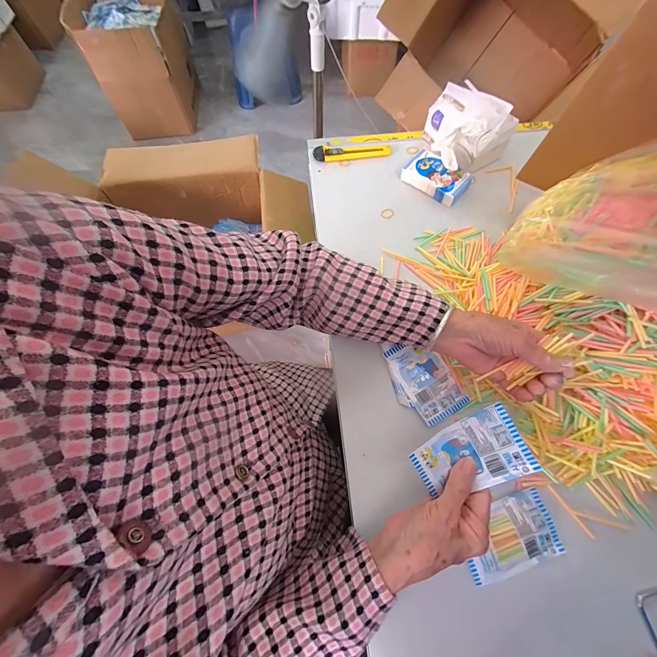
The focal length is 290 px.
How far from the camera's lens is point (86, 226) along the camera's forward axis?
16.3cm

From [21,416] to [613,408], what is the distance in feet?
1.692

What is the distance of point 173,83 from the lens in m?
1.341

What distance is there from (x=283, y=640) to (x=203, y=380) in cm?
24.6

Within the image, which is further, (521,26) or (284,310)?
(521,26)

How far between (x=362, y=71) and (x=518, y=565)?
2078mm

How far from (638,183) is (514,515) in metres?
0.439

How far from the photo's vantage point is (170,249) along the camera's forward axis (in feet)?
0.689

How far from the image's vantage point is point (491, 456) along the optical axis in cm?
27.9

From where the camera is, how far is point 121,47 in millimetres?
1138

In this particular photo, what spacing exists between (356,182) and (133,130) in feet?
5.493

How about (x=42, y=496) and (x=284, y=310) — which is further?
(x=284, y=310)

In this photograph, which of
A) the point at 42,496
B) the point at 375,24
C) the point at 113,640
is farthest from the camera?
the point at 375,24

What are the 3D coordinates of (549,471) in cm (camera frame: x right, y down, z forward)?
(25.5, 16.5, 33.7)

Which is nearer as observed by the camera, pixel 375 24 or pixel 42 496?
pixel 42 496

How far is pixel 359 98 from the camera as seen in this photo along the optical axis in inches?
64.29

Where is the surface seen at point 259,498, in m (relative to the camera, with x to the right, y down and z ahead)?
(-0.061, 0.150, 0.256)

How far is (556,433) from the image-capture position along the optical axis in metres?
0.351

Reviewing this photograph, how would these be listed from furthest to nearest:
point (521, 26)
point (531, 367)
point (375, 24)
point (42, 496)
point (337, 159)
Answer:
point (375, 24)
point (521, 26)
point (337, 159)
point (531, 367)
point (42, 496)

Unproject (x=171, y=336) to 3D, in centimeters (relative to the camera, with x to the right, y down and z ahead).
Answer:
(-11.8, 0.6, 21.9)

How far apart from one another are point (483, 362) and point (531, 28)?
113.9 cm

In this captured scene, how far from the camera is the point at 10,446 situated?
0.113m

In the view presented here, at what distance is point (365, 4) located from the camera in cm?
128.4
